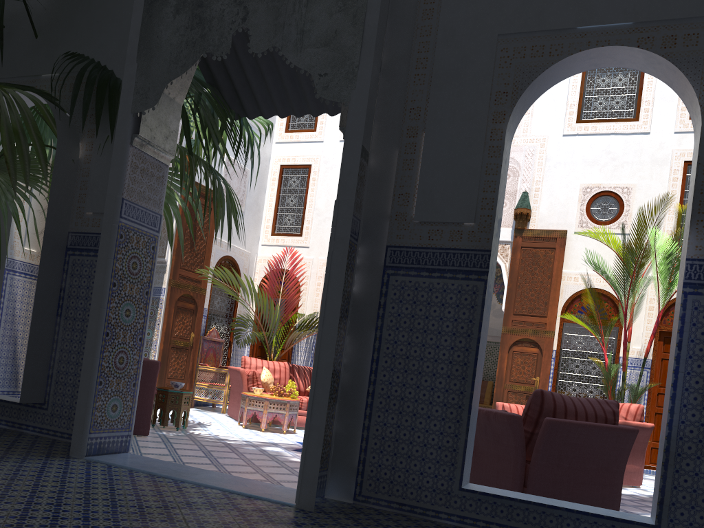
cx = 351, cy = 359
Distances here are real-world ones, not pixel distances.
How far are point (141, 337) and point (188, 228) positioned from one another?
3.97 meters

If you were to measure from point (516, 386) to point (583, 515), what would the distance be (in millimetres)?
4666

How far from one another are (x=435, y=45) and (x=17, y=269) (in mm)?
3874

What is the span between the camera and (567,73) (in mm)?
2323

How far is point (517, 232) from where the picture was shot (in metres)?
6.87

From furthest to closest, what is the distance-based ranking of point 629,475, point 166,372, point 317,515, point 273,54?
point 166,372, point 629,475, point 273,54, point 317,515

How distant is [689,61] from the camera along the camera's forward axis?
2197mm

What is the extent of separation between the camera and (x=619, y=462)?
304 centimetres

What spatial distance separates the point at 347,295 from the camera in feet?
8.49

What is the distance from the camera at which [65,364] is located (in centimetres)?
319

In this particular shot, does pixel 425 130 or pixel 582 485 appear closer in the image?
pixel 425 130

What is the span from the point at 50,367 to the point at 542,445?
257cm

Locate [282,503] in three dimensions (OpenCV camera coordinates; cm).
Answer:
(-27, 57, 236)

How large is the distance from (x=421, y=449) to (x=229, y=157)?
2.12 meters

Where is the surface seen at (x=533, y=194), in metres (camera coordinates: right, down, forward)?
(2.08, -1.88, 6.91)

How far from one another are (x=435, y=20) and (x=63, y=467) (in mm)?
2455

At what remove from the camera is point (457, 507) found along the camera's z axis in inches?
94.0

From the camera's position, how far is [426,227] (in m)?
2.52

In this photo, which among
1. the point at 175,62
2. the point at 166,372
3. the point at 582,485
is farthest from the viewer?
the point at 166,372

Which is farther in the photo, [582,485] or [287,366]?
[287,366]

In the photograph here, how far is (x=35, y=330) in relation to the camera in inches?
123

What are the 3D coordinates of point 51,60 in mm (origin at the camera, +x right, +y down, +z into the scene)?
(-1685, -1675, 3382)

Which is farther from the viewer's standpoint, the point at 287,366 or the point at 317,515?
the point at 287,366
